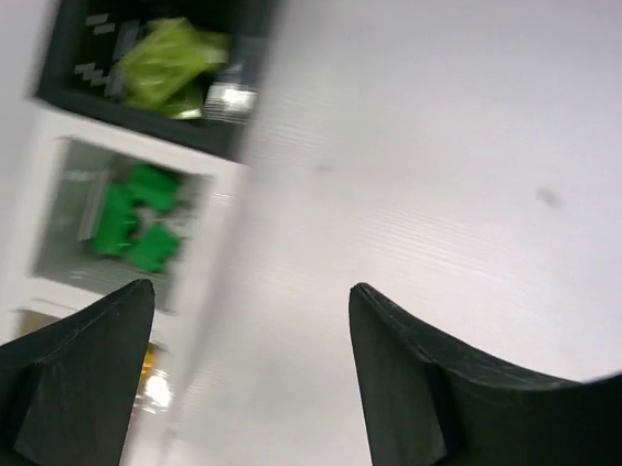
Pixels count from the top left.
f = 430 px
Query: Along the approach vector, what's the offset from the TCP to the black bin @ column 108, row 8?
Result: Around 6.1 inches forward.
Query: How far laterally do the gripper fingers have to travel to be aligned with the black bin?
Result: Roughly 3.1 inches left for the black bin.
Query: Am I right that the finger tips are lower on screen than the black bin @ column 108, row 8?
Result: Yes.
